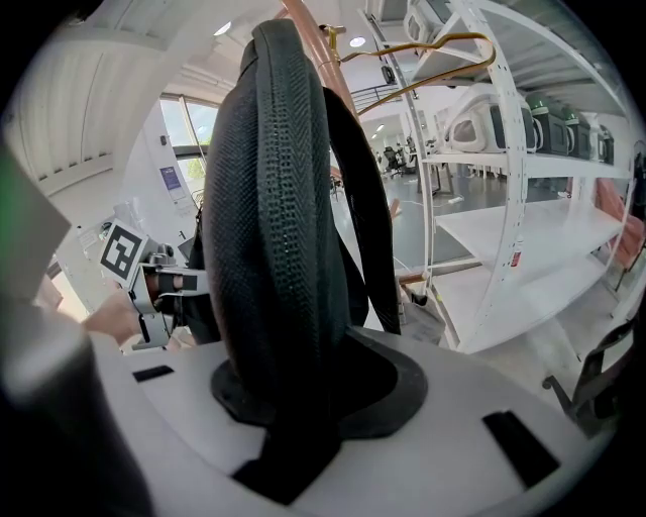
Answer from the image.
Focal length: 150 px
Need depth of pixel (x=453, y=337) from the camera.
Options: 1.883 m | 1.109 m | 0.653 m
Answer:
0.653 m
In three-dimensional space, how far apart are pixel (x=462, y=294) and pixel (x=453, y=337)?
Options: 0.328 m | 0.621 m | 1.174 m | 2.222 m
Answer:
0.328 m
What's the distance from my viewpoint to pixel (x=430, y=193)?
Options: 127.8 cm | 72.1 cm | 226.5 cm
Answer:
72.1 cm
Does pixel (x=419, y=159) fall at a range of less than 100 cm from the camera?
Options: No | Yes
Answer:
Yes
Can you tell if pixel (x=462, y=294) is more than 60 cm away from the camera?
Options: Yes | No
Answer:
Yes
